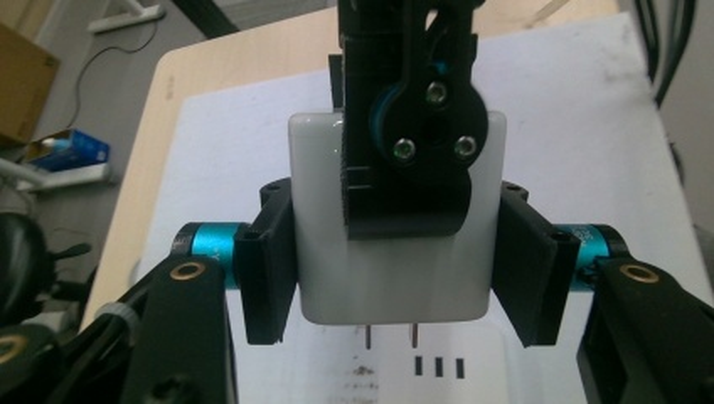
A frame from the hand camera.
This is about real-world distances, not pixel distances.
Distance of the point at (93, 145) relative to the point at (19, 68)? 75.6 centimeters.
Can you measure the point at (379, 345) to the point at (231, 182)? 23.5 centimeters.
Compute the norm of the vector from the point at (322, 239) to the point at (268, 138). 33.9 centimeters.
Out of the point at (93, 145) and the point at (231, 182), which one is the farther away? The point at (93, 145).
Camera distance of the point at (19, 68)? 189.6 centimeters.
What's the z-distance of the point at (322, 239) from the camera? 8.8 centimeters.
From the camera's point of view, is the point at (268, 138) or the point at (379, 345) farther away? The point at (268, 138).
